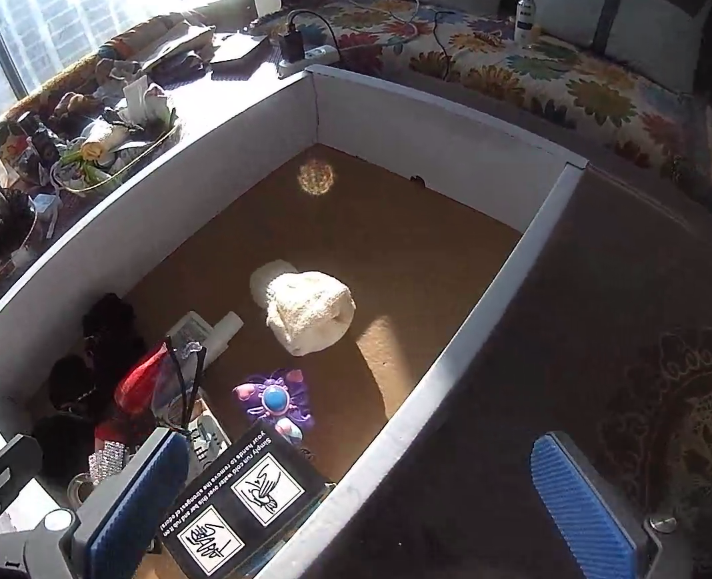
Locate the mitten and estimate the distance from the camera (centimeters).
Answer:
[310,310], 29.4 centimeters

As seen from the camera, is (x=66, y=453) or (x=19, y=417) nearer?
(x=66, y=453)

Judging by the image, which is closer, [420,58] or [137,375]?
[137,375]

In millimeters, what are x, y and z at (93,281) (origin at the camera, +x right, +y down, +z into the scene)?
(-249, -11, 332)

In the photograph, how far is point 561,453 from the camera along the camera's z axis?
0.087 m

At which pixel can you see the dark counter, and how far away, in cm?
(550,337), 30.9 cm

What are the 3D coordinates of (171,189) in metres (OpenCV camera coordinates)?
(-0.178, -0.099, 0.363)

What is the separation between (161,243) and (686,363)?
20.47 inches

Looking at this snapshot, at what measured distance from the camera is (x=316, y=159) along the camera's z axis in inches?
18.21

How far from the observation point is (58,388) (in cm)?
28.2

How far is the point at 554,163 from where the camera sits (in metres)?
0.299

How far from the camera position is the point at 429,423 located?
18.8 cm

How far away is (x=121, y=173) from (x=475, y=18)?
106.9 cm

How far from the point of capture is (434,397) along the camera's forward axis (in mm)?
193

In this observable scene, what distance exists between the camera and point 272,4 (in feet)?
4.008

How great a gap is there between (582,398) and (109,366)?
0.385 metres

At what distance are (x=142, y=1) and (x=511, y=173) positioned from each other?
3495mm

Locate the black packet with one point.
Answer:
(243, 513)

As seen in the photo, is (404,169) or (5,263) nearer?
(404,169)

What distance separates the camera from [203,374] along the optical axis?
302 millimetres
